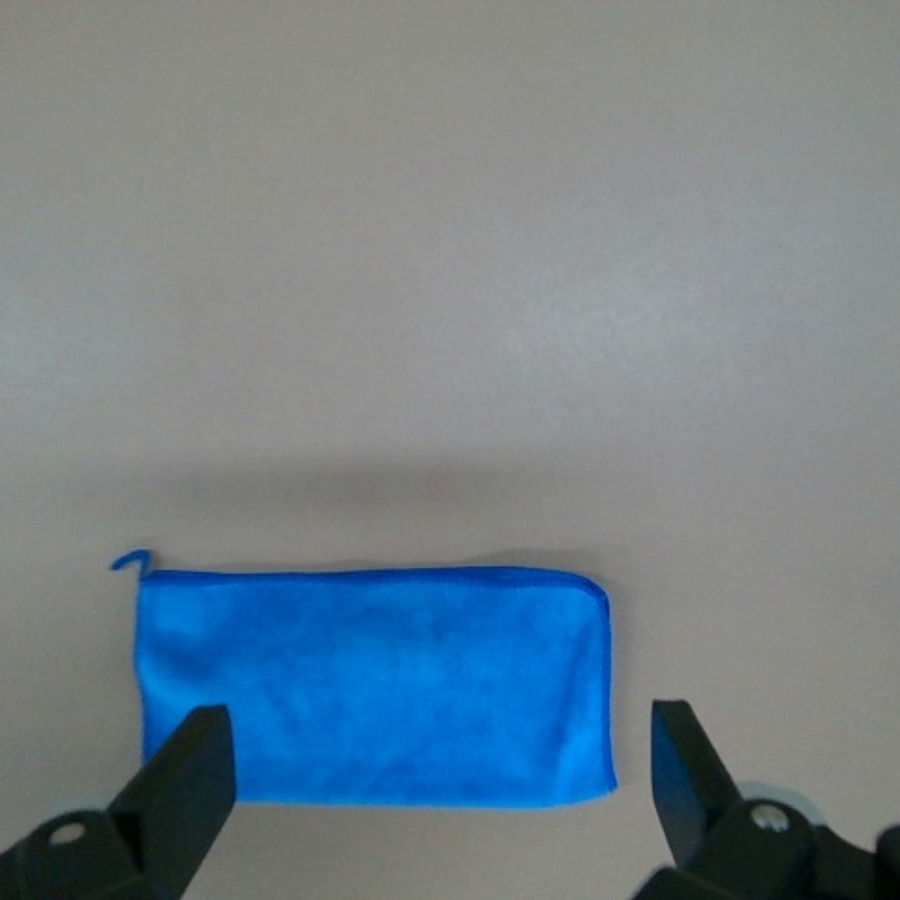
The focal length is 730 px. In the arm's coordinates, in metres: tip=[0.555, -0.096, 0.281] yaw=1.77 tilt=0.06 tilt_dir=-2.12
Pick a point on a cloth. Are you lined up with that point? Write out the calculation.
Cloth: at (392, 685)
Spot straight below the gripper: (490, 518)
Error right in the image ≈ -0.062 m
Error up in the image ≈ -0.104 m
Image right, in the arm's axes = (cos(yaw), sin(yaw)) = (cos(1.77), sin(1.77)) = (-0.198, 0.980)
Image up, in the arm's axes = (-sin(yaw), cos(yaw)) = (-0.980, -0.198)
Move = error right × image right + error up × image up = -0.062 × (-0.198, 0.980) + (-0.104) × (-0.980, -0.198) = (0.114, -0.040) m
Goal = tip + move = (0.555, -0.096) + (0.114, -0.040) = (0.669, -0.136) m
Length of the move = √(0.114² + (-0.040)²) = 0.121 m
Lined up (within 0.02 m)? 0.121 ≥ 0.02, so no
